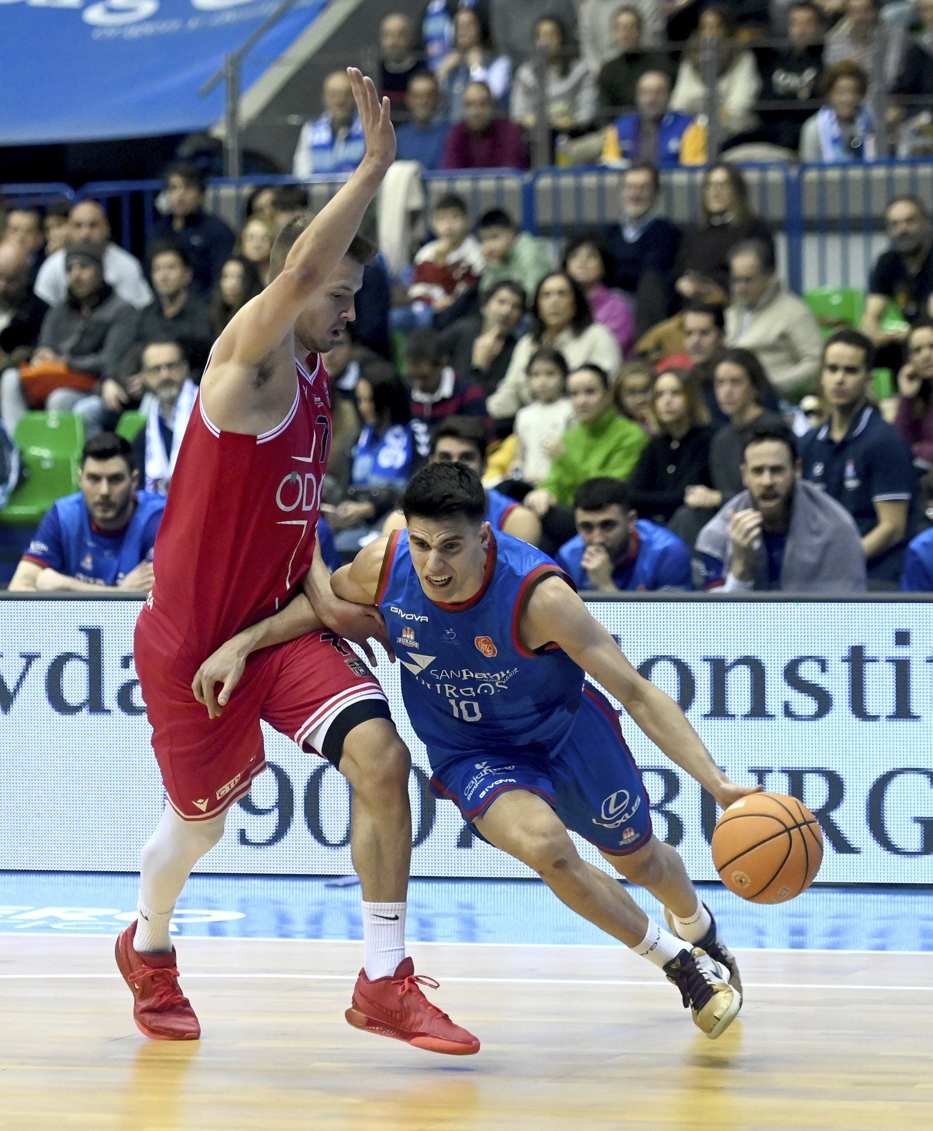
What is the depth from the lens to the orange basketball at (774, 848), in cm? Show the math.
Edges: (767, 792), (767, 904)
True size across the line of sight ~ 27.5 cm
Size in pixels = 904 - 792 = 112 px
Focal length ~ 3390 px
Distance from the camera = focal length * true size / size in pixels = 3390 * 27.5 / 112 = 832.4 cm
